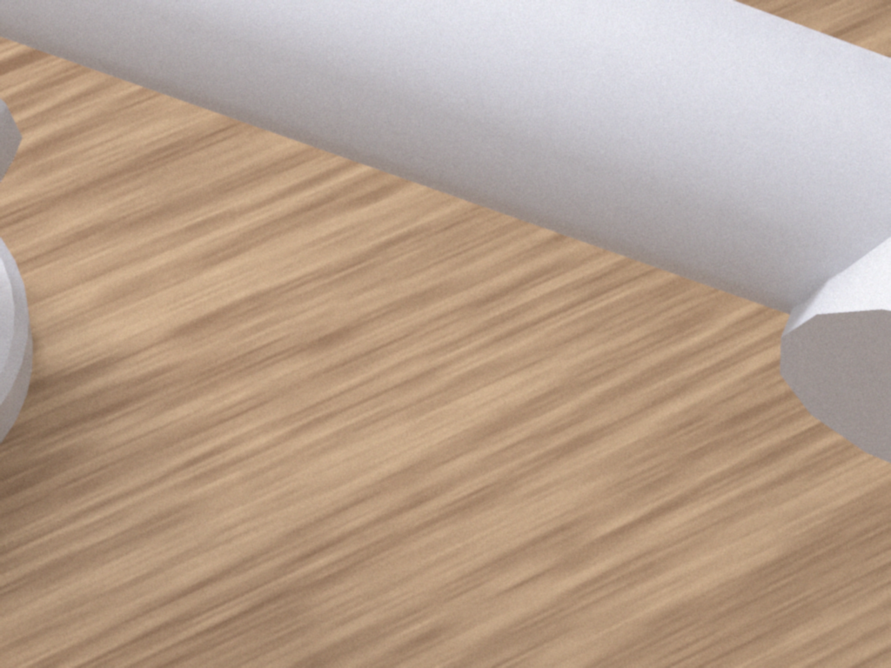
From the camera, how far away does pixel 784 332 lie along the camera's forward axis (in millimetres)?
512

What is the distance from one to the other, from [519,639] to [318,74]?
12.21 inches

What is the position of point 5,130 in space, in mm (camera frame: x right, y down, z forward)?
(-120, -56, 662)

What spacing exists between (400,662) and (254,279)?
135 mm

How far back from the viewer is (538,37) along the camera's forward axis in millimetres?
484

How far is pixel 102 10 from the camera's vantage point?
0.48m

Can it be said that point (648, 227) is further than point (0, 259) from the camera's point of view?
No

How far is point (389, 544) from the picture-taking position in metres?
0.76

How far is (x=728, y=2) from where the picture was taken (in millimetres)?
508

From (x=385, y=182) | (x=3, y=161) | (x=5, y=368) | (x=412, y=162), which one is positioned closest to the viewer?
(x=412, y=162)

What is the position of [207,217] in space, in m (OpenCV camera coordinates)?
(-0.078, -0.038, 0.796)

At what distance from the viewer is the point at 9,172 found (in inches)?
31.28

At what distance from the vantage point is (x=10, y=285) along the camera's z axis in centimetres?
74.2

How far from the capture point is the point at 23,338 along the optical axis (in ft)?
2.42

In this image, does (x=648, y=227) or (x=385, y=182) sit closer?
(x=648, y=227)

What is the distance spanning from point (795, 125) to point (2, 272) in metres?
0.33

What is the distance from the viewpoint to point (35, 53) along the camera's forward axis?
812 mm

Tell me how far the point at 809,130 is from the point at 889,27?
1.235 ft

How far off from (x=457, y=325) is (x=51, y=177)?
0.465ft

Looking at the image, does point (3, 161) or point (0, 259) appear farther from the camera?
point (0, 259)

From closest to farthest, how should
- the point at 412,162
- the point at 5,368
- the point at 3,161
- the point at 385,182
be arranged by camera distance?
the point at 412,162, the point at 3,161, the point at 5,368, the point at 385,182

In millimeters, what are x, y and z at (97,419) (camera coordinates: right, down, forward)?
(-110, 27, 766)

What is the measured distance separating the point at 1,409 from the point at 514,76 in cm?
30.1
